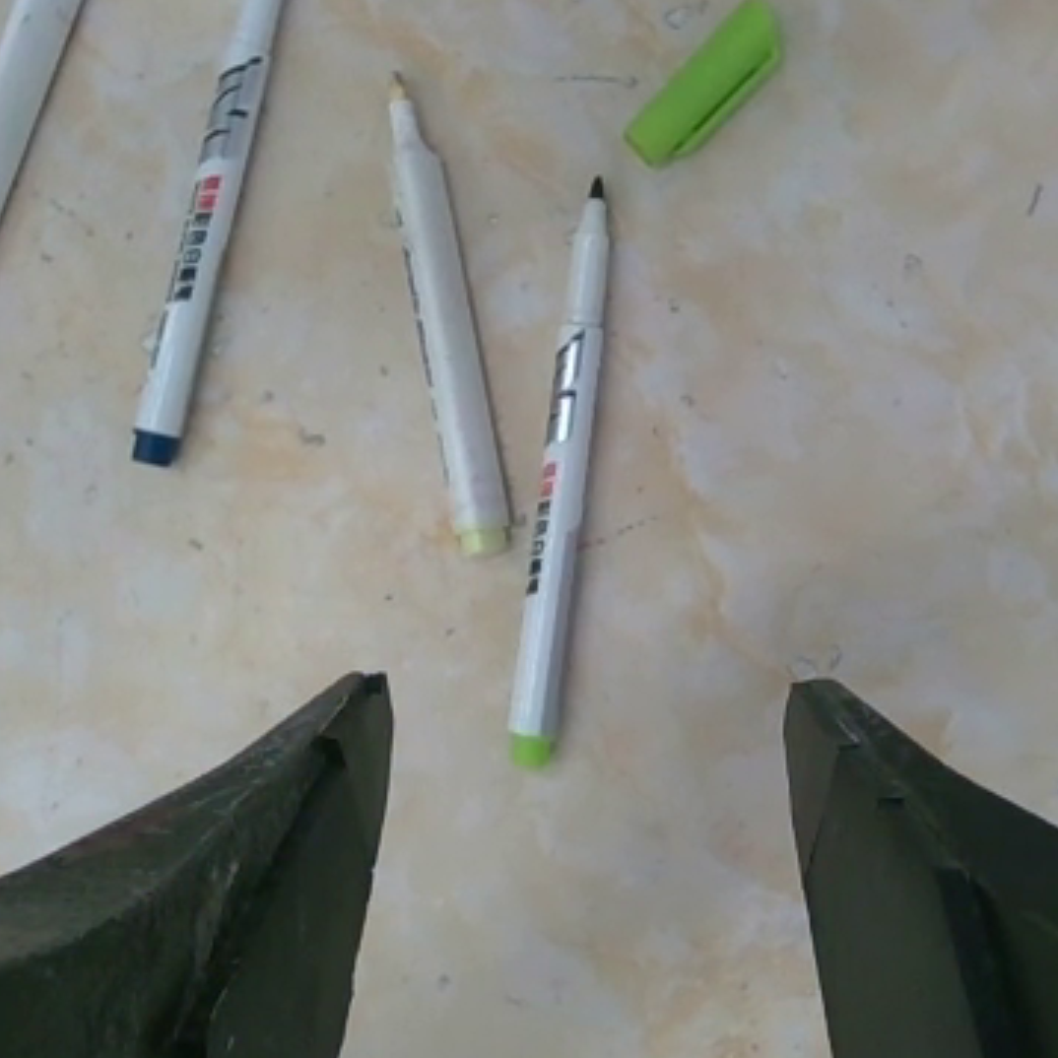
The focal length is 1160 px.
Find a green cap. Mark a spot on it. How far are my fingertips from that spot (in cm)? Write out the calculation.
Where the fingertips would meet: at (591, 696), depth ≈ 14.9 cm
Green cap: at (743, 54), depth ≈ 25.8 cm
Forward = object depth - fingertip depth = 25.8 - 14.9 = 10.9 cm
Right of the fingertips ≈ 3.1 cm
Down from the fingertips ≈ -12.8 cm
Distance = √(forward² + right² + down²) = √(10.9² + 3.1² + (-12.8)²) = 17.1 cm
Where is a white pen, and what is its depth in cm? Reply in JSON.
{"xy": [249, 57], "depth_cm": 26.7}
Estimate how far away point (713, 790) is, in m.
0.266
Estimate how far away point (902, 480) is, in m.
0.263
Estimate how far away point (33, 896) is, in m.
0.079
